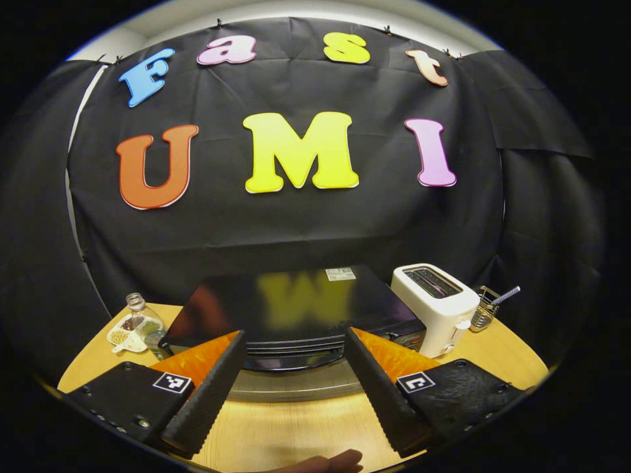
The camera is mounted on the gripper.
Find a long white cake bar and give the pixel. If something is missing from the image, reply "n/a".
n/a
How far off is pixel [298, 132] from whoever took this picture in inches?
22.0
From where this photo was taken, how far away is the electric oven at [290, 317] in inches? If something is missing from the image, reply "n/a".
9.2
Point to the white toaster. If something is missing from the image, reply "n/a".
[434, 301]
